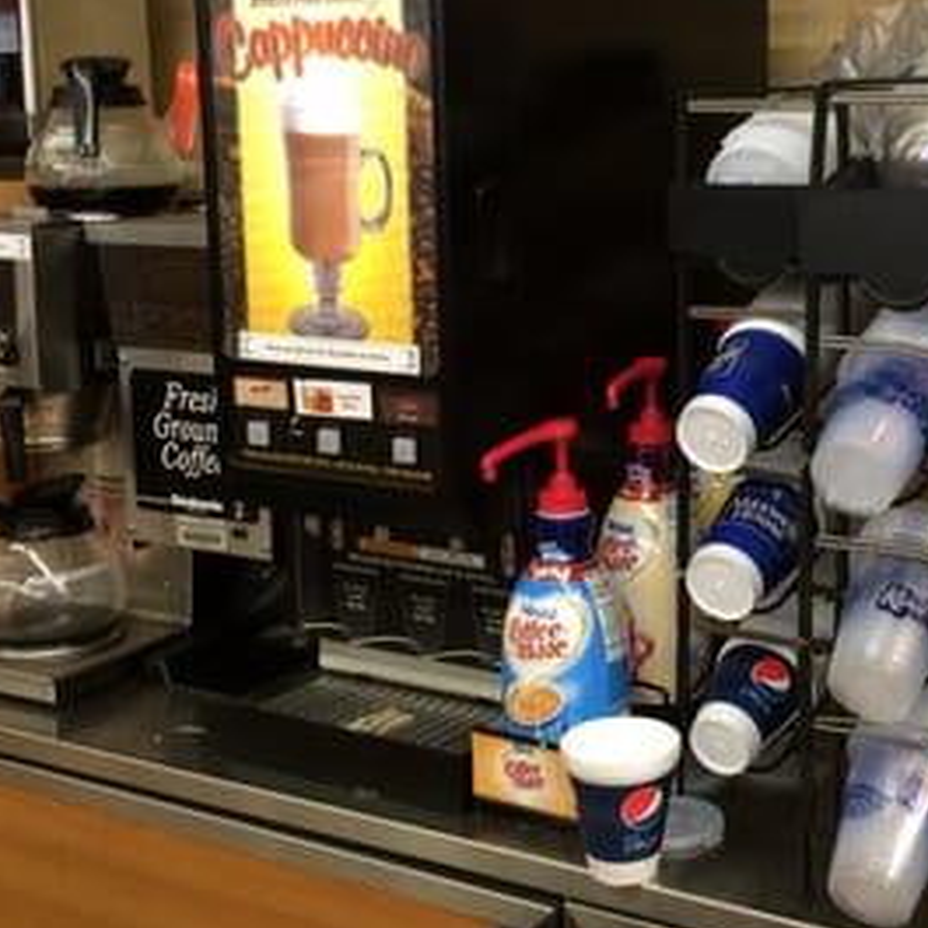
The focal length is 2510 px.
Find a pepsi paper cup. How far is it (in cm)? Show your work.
Location: (621, 793)
Edge pixels: (621, 719), (625, 884)
Size in the image = sqrt((625 - 621)^2 + (884 - 719)^2) = 165 px
Physical size ≈ 12.2 cm
Depth = focal length * physical size / size in the image = 2510 * 12.2 / 165 = 185.6 cm
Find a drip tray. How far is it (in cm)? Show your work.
Location: (334, 719)
Edge pixels: (162, 670), (467, 761)
Size in the image = sqrt((467 - 162)^2 + (761 - 670)^2) = 318 px
Physical size ≈ 27.2 cm
Depth = focal length * physical size / size in the image = 2510 * 27.2 / 318 = 214.7 cm
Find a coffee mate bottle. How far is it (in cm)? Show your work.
Location: (646, 534)
Edge pixels: (642, 358), (649, 688)
Size in the image = sqrt((649 - 642)^2 + (688 - 358)^2) = 330 px
Physical size ≈ 27.2 cm
Depth = focal length * physical size / size in the image = 2510 * 27.2 / 330 = 206.9 cm
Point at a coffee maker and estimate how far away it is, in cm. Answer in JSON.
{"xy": [435, 239], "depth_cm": 195.5}
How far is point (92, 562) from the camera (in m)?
2.39
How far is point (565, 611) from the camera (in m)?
1.97
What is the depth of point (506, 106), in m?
1.98
